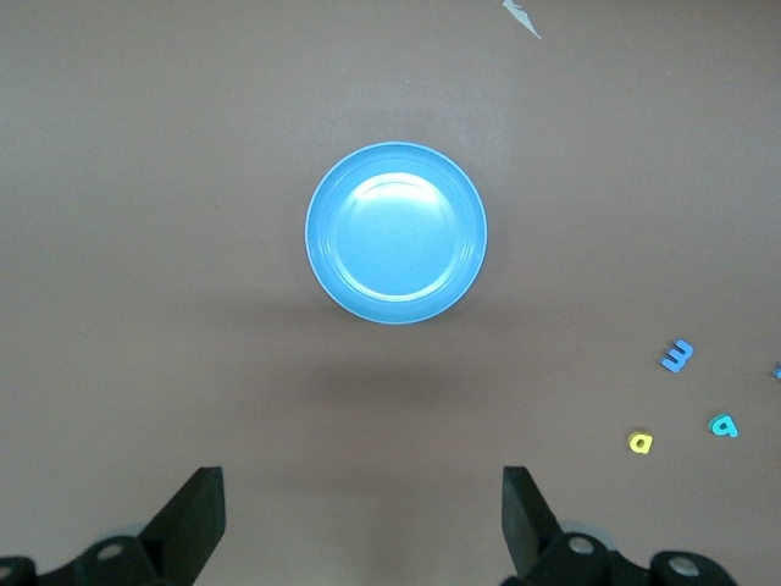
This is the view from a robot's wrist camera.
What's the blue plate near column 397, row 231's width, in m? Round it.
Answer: 0.20 m.
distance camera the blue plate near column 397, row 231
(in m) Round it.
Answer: 0.53 m.
